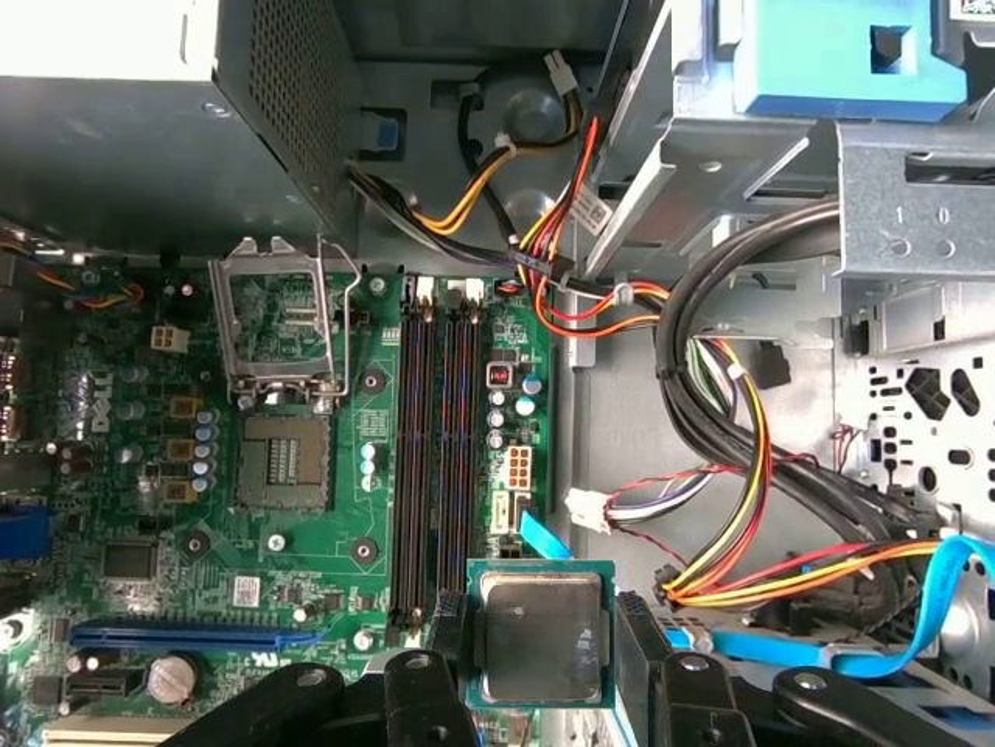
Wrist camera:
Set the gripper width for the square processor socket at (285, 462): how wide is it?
3.9 centimetres
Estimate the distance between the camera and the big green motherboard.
26.9 centimetres
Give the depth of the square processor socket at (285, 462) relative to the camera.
27.1 centimetres
